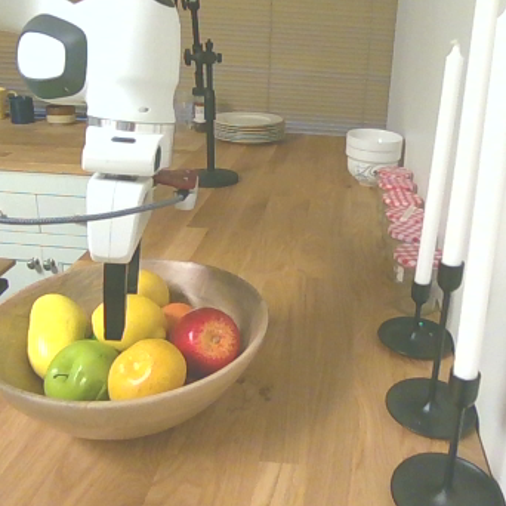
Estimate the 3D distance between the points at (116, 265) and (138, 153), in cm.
11.5
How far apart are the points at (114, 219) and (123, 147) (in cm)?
6.8
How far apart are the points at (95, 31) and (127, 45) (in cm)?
3.9
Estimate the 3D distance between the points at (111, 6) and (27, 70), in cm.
11.6
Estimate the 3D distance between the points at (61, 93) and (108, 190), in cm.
13.1
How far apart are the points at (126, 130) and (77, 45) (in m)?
0.093
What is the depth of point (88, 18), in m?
0.552
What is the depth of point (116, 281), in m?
0.565
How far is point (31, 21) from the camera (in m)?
0.570
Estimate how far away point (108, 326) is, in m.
0.583
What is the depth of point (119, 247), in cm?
51.5
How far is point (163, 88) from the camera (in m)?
0.562
